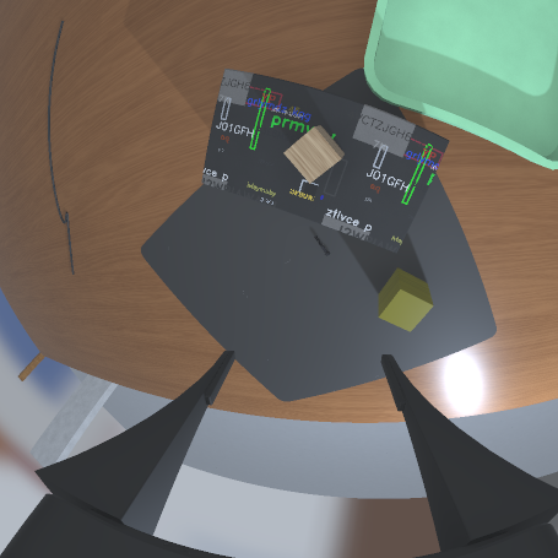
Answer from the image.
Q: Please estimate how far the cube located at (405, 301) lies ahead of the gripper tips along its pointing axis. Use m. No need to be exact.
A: Around 0.10 m
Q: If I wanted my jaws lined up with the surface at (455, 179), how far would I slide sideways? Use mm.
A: Right 113 mm
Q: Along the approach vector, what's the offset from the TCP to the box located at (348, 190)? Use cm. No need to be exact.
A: Around 6 cm
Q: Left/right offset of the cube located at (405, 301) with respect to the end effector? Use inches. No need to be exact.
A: Right 3 in
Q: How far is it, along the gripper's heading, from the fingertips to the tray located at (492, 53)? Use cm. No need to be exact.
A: Around 6 cm
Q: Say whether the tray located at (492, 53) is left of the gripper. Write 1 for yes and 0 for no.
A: 0
